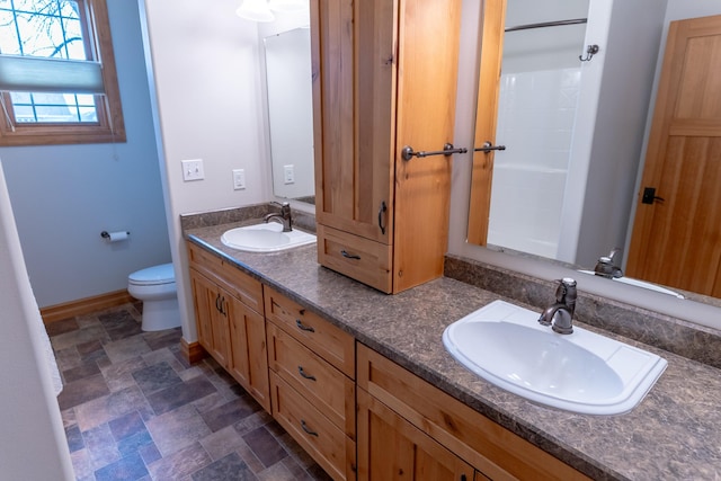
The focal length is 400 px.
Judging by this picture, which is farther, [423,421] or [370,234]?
[370,234]

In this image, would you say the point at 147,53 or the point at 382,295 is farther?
the point at 147,53

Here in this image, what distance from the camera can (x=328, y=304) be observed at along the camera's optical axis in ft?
4.51

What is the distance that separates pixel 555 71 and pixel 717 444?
1.04m

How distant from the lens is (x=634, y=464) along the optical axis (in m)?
0.73

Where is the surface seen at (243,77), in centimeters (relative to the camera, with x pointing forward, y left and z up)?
(240, 70, 97)

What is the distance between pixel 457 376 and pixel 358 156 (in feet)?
2.66

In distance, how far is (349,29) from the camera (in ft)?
4.45

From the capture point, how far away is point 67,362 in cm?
254

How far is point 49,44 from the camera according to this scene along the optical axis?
2754 mm

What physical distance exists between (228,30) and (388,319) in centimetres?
194

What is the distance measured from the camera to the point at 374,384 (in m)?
1.22

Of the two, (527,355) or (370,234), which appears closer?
(527,355)

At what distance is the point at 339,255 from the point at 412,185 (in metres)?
0.43

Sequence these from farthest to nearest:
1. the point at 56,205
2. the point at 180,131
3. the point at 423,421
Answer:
the point at 56,205 > the point at 180,131 > the point at 423,421

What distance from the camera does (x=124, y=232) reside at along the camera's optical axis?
3.17m

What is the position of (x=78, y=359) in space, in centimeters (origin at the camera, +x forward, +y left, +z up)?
(256, 180, -76)

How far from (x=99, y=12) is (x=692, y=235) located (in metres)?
3.59

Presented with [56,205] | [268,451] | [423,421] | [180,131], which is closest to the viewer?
[423,421]

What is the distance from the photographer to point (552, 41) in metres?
1.25

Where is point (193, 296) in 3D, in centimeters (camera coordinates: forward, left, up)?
(244, 101, -34)

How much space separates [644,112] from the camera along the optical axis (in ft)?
3.64

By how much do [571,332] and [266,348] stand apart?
1.23 meters
